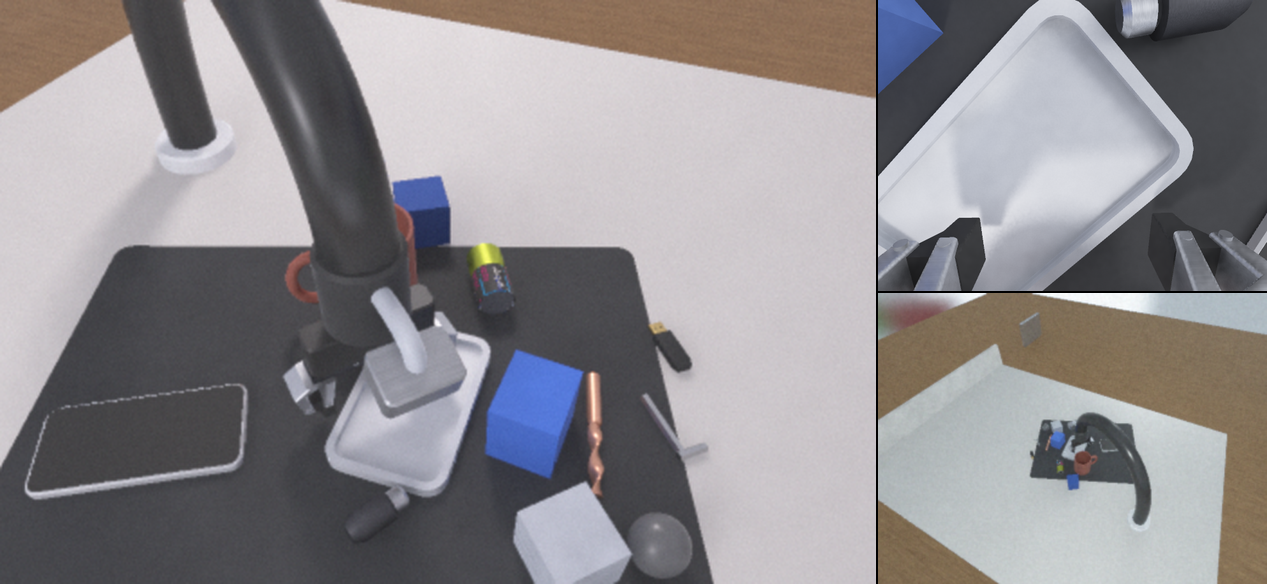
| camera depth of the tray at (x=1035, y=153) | 108mm |
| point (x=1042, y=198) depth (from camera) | 114mm |
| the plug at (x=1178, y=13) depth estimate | 77mm |
